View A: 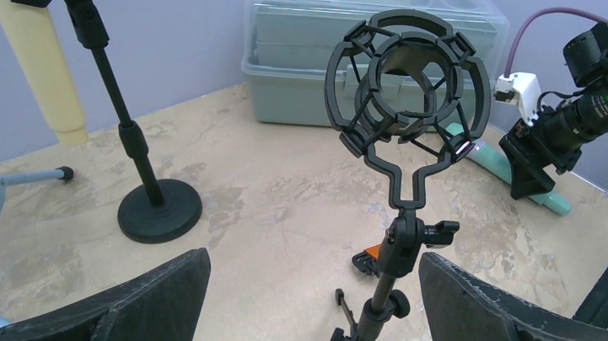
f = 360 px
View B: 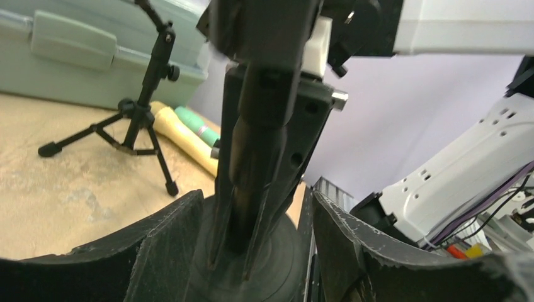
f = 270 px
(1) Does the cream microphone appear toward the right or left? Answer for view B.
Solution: left
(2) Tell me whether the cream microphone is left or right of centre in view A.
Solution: left
